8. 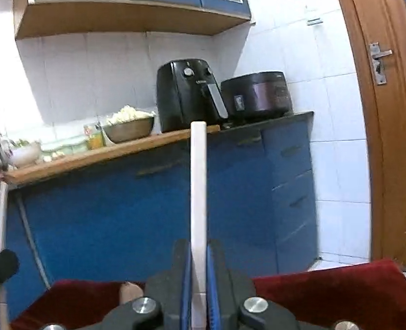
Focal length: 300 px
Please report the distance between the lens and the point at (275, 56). About 141.1 cm
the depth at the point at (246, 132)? About 104.2 cm
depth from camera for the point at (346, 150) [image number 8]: About 126.4 cm
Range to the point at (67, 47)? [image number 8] About 108.9 cm
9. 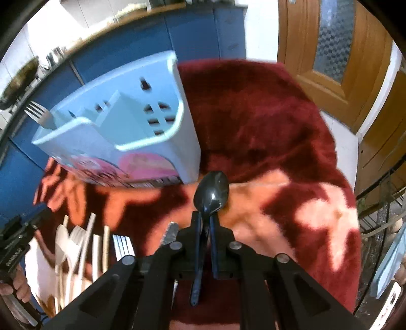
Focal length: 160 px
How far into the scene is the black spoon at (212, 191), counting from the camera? About 12.2 cm
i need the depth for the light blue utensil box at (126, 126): About 14.9 cm
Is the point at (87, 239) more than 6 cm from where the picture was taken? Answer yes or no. Yes
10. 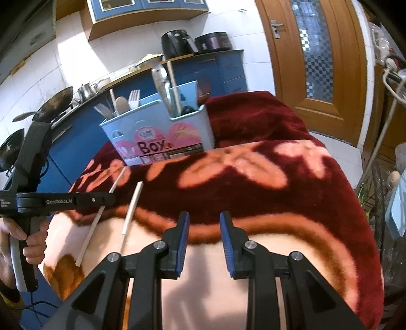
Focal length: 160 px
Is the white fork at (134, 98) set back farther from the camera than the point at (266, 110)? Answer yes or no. No
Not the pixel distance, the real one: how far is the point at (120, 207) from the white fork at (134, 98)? About 20.4 cm
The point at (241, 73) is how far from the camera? About 120.0 cm
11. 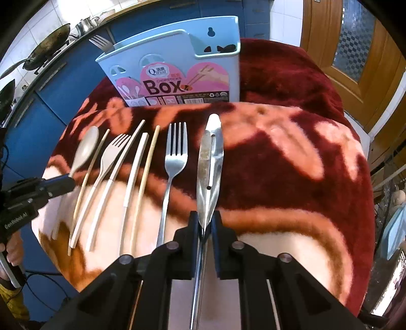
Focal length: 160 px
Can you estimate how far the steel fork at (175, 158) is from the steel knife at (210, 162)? About 4.0 cm
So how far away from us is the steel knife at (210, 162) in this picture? About 13.9 cm
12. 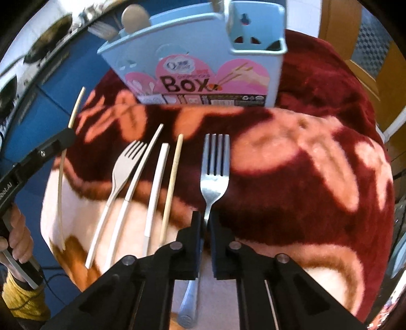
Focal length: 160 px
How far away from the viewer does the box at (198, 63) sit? About 11.2 cm
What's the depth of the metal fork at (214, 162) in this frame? About 13.3 cm
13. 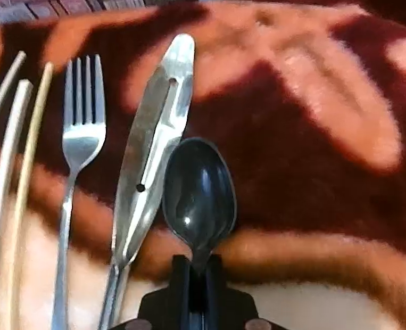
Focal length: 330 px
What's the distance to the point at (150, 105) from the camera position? About 15.1 cm
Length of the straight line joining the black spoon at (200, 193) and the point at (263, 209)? About 3.4 cm
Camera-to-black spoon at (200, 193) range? About 11.5 cm
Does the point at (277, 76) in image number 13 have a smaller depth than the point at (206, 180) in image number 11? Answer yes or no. No
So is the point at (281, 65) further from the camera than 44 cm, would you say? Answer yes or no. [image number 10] Yes
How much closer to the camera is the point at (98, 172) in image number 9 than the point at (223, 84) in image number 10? 95.9 cm
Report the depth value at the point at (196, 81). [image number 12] About 13.6 cm
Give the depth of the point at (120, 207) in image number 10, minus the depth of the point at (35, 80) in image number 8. -79.6 cm
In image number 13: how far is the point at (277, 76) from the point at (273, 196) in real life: About 6.0 cm
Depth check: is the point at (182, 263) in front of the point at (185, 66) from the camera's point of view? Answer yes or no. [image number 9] Yes
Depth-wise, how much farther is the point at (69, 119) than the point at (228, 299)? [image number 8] About 102.0 cm
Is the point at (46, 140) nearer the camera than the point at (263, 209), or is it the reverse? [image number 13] The point at (263, 209)
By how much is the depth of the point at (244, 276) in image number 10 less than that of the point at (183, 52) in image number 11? 5.7 cm
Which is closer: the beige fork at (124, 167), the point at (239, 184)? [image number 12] The point at (239, 184)
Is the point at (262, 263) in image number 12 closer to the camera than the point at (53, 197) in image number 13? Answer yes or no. Yes
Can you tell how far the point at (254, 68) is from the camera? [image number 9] About 26.1 cm
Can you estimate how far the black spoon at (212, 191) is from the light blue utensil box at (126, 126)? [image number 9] About 11.5 cm
